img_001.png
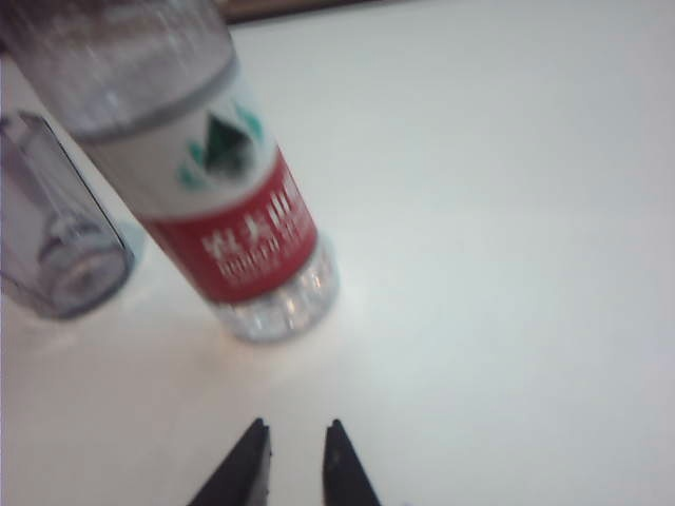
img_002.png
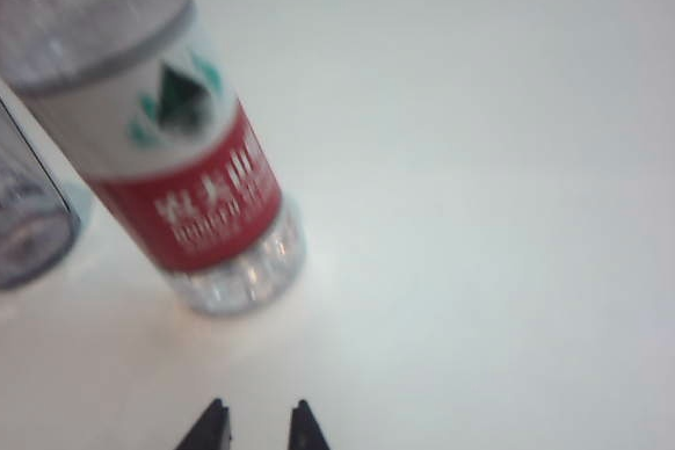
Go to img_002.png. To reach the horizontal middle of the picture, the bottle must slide right.
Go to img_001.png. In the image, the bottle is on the left.
